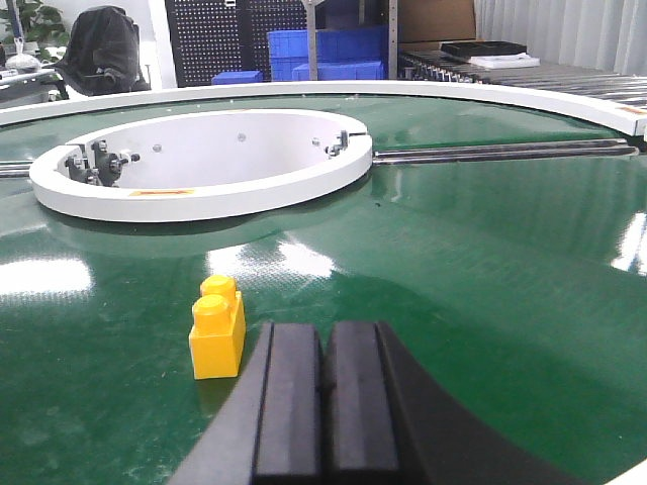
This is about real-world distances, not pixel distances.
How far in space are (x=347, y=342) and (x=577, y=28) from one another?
2850mm

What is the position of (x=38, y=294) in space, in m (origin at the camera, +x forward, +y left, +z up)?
(0.500, 0.285, -0.068)

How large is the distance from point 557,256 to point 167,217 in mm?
461

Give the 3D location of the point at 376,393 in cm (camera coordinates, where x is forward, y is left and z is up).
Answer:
(9.1, -1.0, -3.0)

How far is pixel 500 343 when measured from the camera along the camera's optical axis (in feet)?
1.30

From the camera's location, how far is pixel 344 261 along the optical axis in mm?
536

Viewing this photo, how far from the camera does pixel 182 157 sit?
1.19m

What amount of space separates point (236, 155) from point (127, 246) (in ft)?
2.18

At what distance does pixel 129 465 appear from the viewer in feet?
0.99

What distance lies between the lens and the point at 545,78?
2.04 meters

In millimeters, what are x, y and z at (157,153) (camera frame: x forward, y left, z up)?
(1144, 383, 169)

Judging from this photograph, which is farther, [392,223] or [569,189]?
[569,189]

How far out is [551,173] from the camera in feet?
2.58

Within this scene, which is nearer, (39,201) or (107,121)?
(39,201)

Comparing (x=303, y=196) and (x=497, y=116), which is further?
(x=497, y=116)

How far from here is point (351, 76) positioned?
252.9cm

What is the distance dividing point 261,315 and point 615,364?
28.0 cm

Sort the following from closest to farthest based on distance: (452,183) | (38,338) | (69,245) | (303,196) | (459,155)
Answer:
1. (38,338)
2. (69,245)
3. (303,196)
4. (452,183)
5. (459,155)

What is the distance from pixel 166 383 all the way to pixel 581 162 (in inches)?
29.55

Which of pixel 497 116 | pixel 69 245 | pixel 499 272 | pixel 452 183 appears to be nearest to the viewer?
pixel 499 272

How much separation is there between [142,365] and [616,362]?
357 mm

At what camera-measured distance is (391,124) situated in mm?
1191

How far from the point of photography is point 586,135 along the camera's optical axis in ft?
3.26
